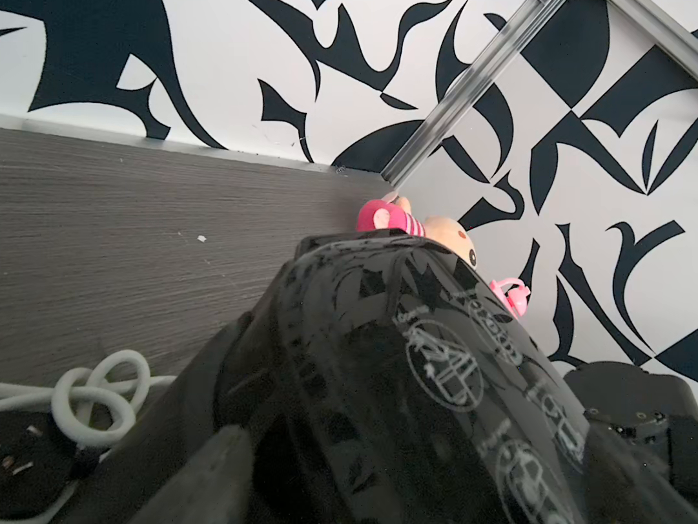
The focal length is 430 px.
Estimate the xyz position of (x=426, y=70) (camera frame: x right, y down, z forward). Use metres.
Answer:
(0.124, -0.284, 0.648)

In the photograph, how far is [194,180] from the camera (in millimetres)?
467

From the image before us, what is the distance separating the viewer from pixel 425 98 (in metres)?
0.709

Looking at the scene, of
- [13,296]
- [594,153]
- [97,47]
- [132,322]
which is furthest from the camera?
[594,153]

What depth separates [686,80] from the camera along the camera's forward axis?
51.6cm

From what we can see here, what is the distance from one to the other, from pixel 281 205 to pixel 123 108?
184 millimetres

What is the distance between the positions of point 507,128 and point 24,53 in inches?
24.28

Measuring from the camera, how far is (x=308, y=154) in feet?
2.195

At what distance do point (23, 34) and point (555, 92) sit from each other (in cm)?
64.6

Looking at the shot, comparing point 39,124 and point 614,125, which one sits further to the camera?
point 614,125

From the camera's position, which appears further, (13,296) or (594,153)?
(594,153)

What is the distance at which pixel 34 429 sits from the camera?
0.250 m

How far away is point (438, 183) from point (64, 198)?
573mm

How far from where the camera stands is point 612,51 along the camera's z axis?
0.571 m

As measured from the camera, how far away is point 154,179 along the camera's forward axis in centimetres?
43.4

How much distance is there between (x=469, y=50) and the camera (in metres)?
0.659

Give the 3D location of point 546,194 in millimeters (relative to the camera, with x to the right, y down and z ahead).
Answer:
(318, -101, 653)

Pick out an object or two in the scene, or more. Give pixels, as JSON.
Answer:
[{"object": "glossy lid", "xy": [412, 371]}]
